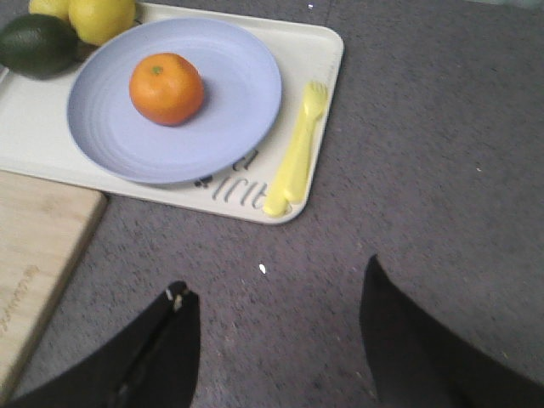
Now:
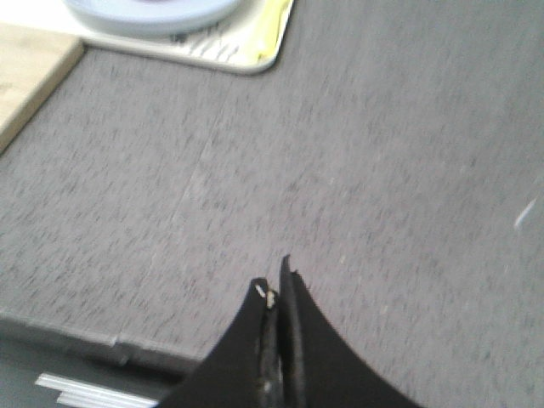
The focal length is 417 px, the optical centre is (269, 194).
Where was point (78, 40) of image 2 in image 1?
[99, 195]
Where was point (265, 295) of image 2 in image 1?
on the gripper
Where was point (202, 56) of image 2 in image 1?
[227, 202]
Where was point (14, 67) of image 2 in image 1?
[39, 240]
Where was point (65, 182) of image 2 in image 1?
hidden
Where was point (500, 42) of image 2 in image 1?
out of view
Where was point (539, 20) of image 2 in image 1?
out of view
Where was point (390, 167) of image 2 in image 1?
hidden
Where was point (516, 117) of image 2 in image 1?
out of view
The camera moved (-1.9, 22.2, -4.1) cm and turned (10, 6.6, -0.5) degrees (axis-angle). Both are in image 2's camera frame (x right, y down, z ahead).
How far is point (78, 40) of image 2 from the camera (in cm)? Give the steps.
Match in image 1: (99, 195)
Lens distortion: small
With the camera's turn undone = (99, 195) rotated by (-10, -6.6, 0.5) degrees = (36, 269)
Parallax in y = 269 − 40 = 229 px
Pixels from centre = 269 − 194 = 75 px
Depth = (focal length × move down − pixels from centre × move ahead) ÷ parallax = (417 × 22.2 − 75 × (-4.1)) ÷ 229 = (9257.4 − (-307.5)) ÷ 229 = 9564.9 ÷ 229 = 41.8 cm
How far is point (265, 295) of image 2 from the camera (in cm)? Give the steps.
Match in image 1: it moves with the camera, so can't triangulate
Depth by eye ≈ 10.0 cm
